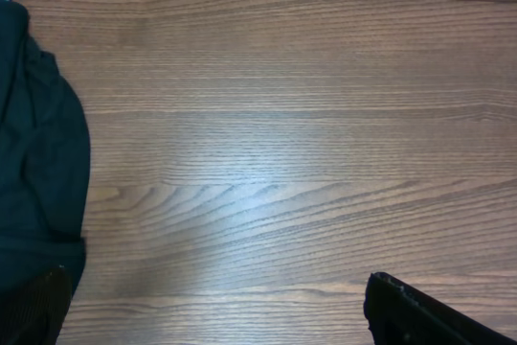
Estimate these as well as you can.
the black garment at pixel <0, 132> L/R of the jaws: left
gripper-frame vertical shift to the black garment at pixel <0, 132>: 3 centimeters down
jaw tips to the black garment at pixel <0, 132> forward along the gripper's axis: 23 centimeters
